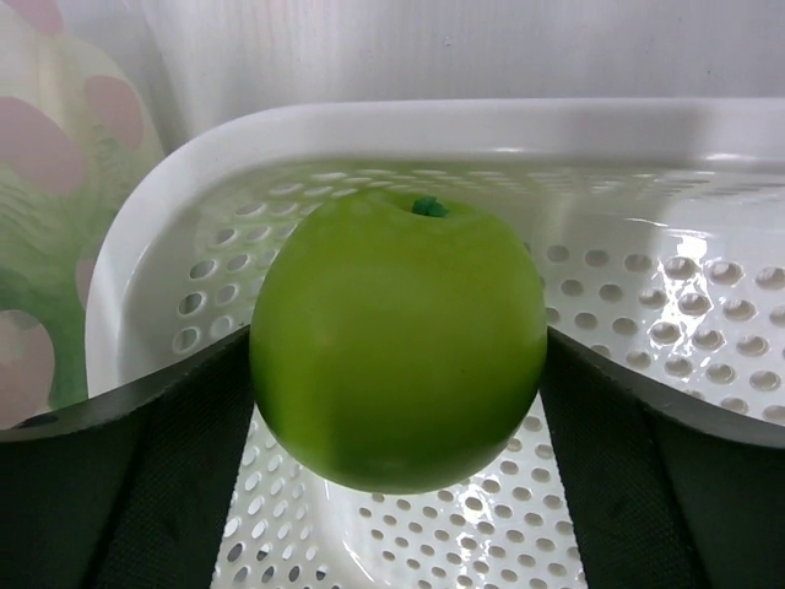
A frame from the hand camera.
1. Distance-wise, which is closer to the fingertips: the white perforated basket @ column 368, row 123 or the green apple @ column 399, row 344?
The green apple.
